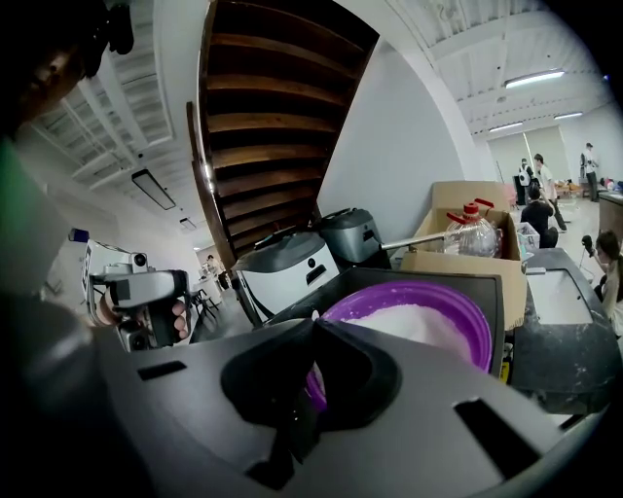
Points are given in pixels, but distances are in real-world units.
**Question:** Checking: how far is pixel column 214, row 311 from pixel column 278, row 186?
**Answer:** 11.0 feet

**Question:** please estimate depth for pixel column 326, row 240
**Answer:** 4.2 feet

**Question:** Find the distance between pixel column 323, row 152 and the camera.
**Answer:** 4.8 feet

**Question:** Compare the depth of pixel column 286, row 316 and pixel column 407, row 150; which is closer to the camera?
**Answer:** pixel column 286, row 316

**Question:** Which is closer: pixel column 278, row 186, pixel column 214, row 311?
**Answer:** pixel column 278, row 186

